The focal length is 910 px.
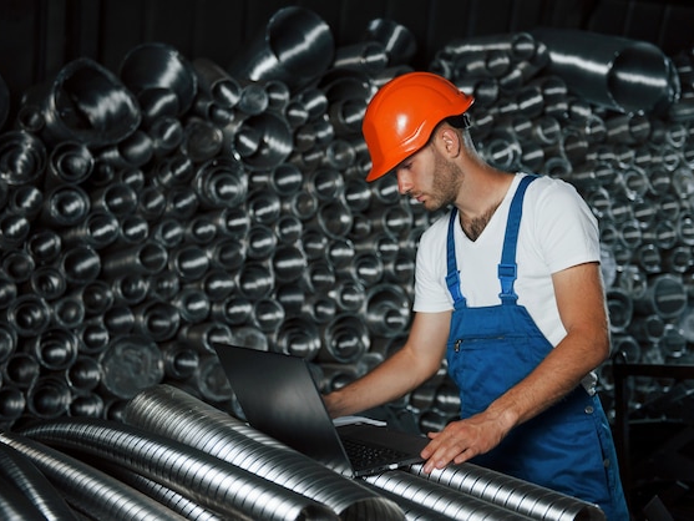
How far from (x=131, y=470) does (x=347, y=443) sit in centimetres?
43

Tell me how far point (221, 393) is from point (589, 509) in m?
2.30

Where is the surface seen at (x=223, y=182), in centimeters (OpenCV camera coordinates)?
(-48, -30, 355)

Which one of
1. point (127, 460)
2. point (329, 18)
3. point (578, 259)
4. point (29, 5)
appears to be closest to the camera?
point (127, 460)

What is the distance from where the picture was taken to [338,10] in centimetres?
425

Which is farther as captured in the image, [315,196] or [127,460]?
[315,196]

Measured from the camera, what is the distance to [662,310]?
4.52 meters

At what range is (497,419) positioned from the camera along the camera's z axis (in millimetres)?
1762

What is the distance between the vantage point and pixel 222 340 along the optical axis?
3.53m

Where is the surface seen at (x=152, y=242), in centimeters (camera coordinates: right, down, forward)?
(-73, -7, 343)

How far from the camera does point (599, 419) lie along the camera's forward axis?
7.08ft

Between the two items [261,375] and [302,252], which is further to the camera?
[302,252]

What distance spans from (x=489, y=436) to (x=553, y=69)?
9.71ft

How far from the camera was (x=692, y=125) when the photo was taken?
467 centimetres

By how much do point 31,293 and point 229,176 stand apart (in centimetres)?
85

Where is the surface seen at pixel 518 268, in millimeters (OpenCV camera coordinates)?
(407, 19, 2158)

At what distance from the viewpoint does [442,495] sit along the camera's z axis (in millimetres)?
1491

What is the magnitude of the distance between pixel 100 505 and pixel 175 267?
1975mm

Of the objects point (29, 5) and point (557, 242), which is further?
point (29, 5)

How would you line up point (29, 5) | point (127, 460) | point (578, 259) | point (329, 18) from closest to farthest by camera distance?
point (127, 460) → point (578, 259) → point (29, 5) → point (329, 18)

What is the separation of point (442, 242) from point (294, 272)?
139 centimetres

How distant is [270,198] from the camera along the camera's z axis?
3.65 metres

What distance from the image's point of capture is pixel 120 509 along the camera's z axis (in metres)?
1.50
